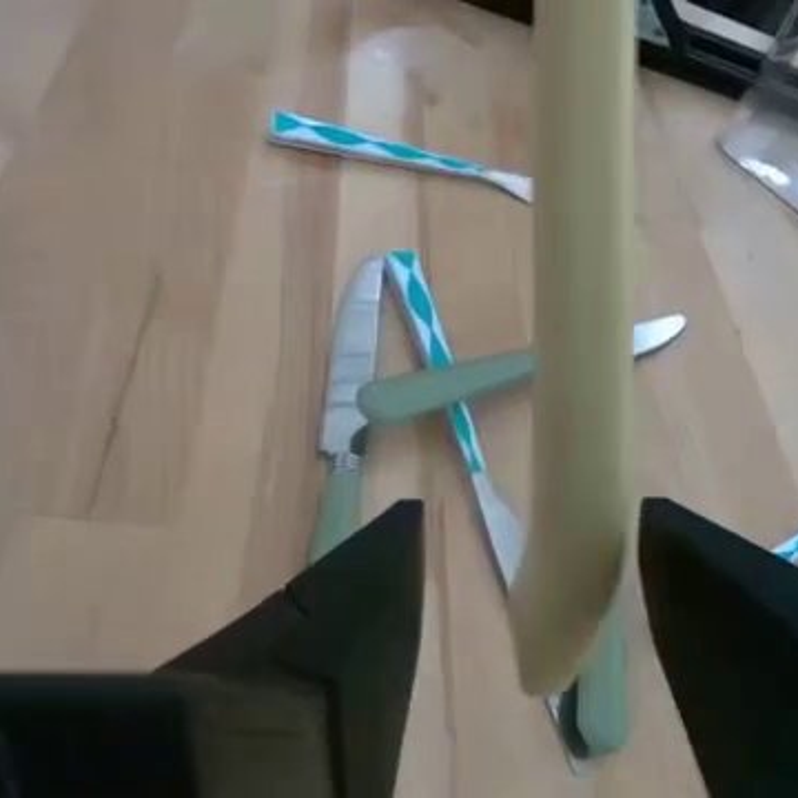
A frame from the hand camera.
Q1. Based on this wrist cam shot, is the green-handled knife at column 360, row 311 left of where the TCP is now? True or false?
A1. true

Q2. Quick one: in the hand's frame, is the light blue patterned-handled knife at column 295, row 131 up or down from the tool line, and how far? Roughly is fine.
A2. You'd move 6 cm up.

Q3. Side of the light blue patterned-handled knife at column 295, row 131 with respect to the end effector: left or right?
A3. Left, judging by the image.

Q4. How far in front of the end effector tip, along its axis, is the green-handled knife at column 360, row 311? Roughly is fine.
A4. Roughly 21 cm.

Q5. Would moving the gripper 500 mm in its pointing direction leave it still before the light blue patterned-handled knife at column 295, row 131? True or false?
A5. false

